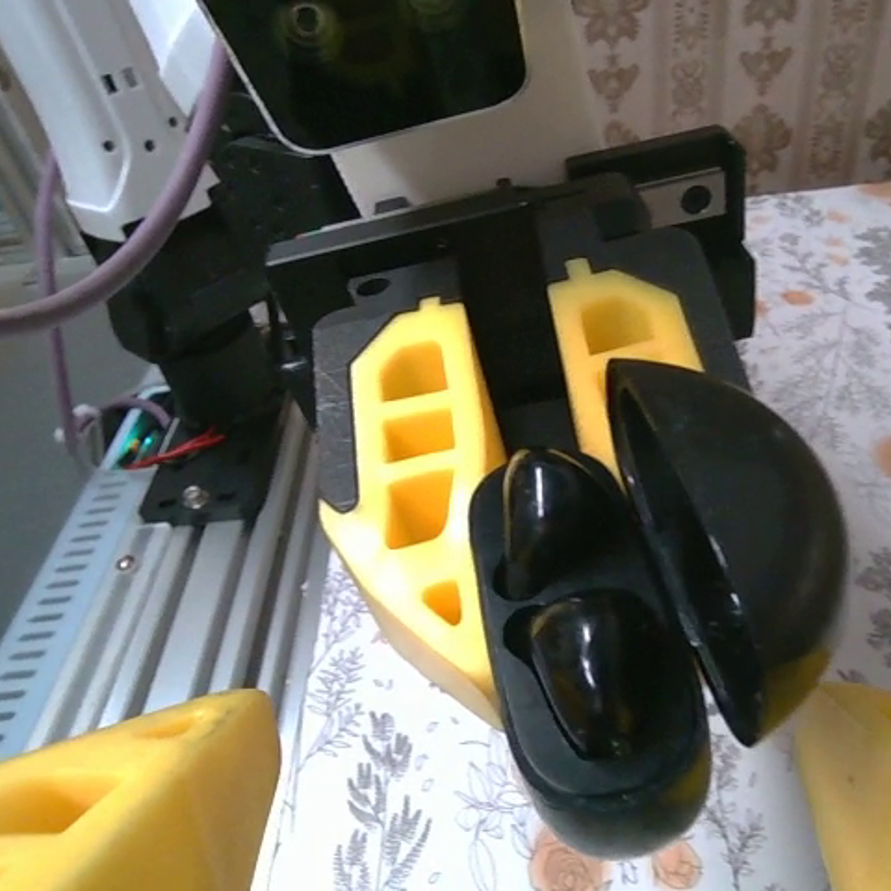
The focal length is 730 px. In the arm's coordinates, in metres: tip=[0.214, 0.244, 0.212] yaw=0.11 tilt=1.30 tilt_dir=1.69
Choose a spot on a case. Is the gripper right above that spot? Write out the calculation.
Case: at (617, 782)
Spot straight below the gripper: (538, 721)
Gap right in the picture ≈ 0.008 m
Gap up in the picture ≈ -0.017 m
Picture right, in the arm's axes = (cos(yaw), sin(yaw)) = (cos(0.11), sin(0.11)) = (0.994, 0.110)
Picture up, in the arm's axes = (-sin(yaw), cos(yaw)) = (-0.110, 0.994)
Move = gap right * picture right + gap up * picture up = 0.008 * (0.994, 0.110) + (-0.017) * (-0.110, 0.994) = (0.010, -0.016) m
Goal = tip + move = (0.214, 0.244) + (0.010, -0.016) = (0.224, 0.228) m
Distance to move = sqrt(0.010^2 + (-0.016)^2) = 0.019 m
Lined up (within 0.02 m)? 0.019 < 0.02, so yes
